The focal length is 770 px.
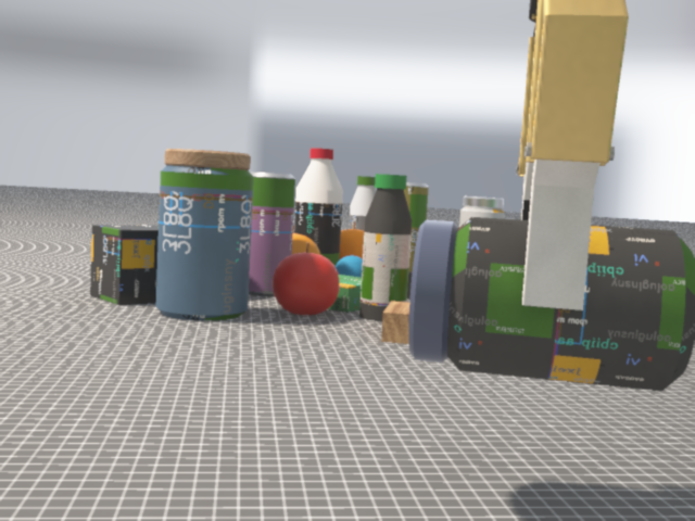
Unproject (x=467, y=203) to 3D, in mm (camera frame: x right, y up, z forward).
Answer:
(166, 79, 1070)

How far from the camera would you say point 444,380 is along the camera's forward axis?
0.52 meters

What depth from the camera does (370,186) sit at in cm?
112.2

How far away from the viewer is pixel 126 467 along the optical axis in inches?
13.09

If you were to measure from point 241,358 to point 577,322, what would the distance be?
31.3cm

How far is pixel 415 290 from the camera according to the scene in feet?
0.95

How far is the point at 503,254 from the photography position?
0.944ft

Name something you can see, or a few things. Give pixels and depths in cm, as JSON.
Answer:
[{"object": "jar", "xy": [204, 234], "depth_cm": 66.8}, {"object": "bottle", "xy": [320, 205], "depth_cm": 97.4}]

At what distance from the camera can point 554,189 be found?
26.8 centimetres

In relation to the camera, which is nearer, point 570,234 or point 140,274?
point 570,234

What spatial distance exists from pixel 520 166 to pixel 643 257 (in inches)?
3.19

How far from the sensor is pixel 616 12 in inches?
9.21

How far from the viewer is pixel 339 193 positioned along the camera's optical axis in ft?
3.24

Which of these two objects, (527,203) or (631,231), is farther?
(527,203)

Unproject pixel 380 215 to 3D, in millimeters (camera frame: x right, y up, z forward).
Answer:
(31, 42, 721)

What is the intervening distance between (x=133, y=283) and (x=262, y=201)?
0.17 m

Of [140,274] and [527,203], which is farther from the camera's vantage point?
[140,274]

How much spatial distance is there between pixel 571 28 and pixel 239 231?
48.0 cm
